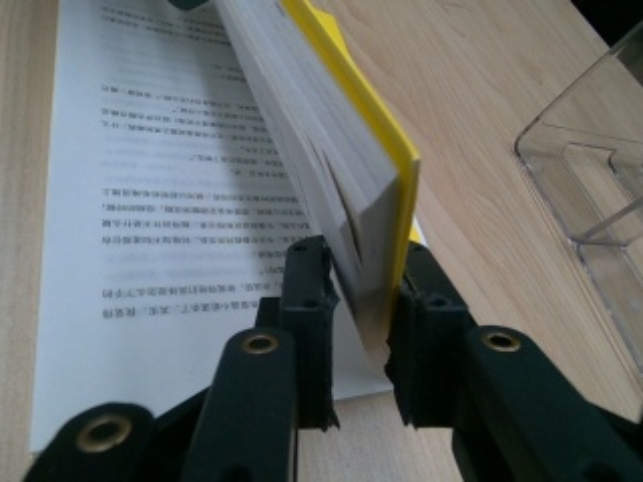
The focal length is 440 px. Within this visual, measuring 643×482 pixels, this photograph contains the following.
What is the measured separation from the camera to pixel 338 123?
0.086 meters

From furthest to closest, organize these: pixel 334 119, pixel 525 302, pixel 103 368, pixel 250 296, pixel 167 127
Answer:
pixel 525 302 → pixel 167 127 → pixel 250 296 → pixel 103 368 → pixel 334 119

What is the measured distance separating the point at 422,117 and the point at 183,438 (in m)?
0.248

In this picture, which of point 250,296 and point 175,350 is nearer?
point 175,350

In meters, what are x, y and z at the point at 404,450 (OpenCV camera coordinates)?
(0.030, 0.075, 0.155)

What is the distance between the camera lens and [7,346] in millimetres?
126

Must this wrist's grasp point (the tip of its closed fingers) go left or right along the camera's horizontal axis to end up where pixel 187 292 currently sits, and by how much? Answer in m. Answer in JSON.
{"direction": "left", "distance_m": 0.056}

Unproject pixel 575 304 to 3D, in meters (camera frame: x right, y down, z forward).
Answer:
(0.136, 0.034, 0.233)

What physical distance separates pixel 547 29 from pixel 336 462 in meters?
0.472

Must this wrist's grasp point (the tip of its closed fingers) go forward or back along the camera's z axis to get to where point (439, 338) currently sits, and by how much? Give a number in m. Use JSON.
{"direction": "back", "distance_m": 0.037}

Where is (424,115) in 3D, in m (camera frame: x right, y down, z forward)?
(0.065, -0.079, 0.273)

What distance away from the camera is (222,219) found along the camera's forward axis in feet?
0.582

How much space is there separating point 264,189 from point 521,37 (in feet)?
1.126

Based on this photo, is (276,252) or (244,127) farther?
(244,127)

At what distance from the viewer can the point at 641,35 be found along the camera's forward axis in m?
0.230

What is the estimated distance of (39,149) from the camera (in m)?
0.163

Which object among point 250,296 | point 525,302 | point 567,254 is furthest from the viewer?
point 567,254

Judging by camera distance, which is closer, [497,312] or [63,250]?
[63,250]

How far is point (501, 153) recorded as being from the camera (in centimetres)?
28.5

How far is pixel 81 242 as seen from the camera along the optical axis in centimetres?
15.0

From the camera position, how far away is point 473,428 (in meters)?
0.071

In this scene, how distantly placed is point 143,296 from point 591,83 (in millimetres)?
264

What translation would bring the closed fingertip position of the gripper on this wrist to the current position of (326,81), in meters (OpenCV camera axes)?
(-0.007, -0.039, -0.024)

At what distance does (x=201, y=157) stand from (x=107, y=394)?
0.339 ft

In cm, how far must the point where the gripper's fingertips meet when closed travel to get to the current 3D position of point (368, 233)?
3.2

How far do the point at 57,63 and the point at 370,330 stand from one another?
0.602 feet

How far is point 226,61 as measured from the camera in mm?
227
